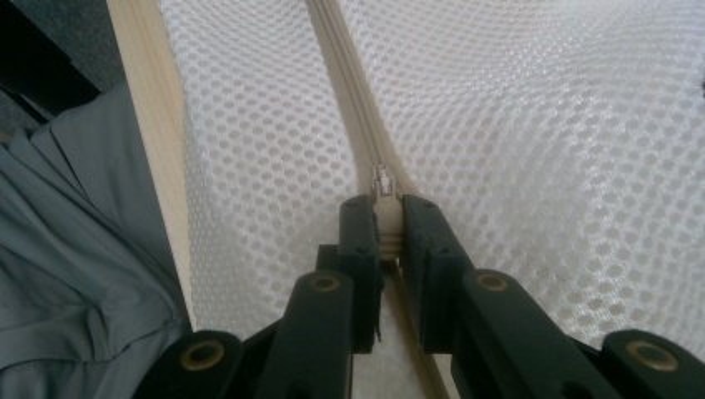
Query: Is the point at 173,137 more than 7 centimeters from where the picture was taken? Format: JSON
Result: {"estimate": true}
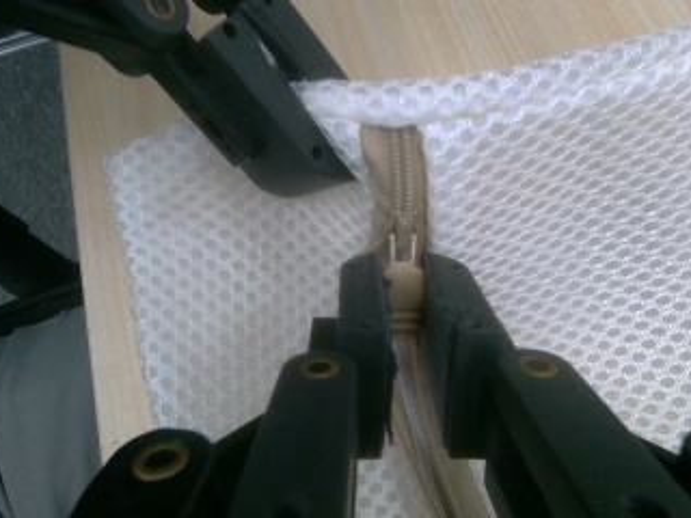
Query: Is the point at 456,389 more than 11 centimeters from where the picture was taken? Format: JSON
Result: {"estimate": false}
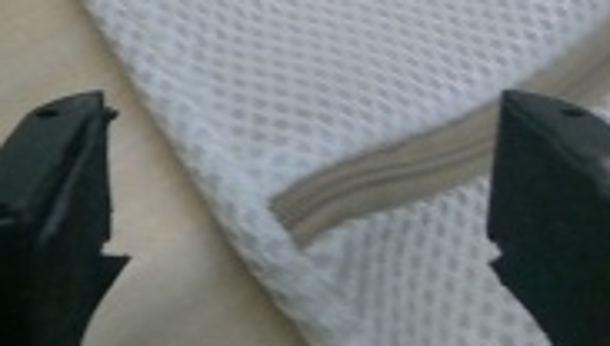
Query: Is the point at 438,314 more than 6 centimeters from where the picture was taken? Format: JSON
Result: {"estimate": true}
